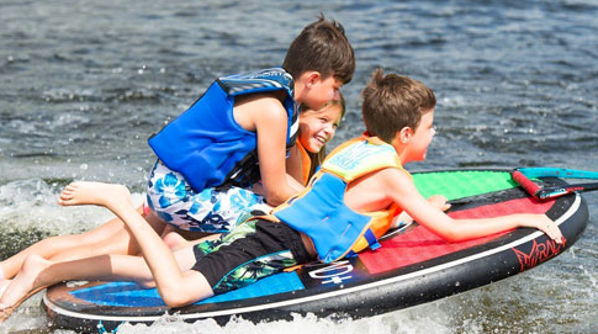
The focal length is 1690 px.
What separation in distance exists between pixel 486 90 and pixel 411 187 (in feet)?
40.6

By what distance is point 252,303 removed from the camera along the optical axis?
8.33 metres

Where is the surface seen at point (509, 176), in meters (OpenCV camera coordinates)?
(1.37, 0.06, 11.00)

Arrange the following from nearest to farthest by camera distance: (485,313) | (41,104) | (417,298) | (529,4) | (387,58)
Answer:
(417,298)
(485,313)
(41,104)
(387,58)
(529,4)

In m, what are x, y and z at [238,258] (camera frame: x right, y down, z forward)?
(-0.31, 0.46, 8.56)

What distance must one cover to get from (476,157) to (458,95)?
3.99 m

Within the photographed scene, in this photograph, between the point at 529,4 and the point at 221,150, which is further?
the point at 529,4

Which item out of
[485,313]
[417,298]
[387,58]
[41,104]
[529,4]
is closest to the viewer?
[417,298]

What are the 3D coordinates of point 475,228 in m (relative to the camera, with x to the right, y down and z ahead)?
(0.94, 0.33, 9.00)

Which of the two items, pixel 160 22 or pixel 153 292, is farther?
pixel 160 22

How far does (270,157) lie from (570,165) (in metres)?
7.39

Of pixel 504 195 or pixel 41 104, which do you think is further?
pixel 41 104

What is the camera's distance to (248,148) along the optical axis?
907 centimetres

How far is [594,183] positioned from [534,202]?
1.44ft

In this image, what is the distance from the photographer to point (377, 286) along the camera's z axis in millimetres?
8441

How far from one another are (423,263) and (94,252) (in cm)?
207

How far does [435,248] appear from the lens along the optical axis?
9137mm

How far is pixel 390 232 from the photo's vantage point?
9.86 meters

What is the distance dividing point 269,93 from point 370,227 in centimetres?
92

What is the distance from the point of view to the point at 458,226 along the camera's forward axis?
29.3 ft

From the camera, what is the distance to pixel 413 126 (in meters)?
9.00

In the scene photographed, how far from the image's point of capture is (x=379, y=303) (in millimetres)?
8425

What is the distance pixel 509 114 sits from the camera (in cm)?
1920
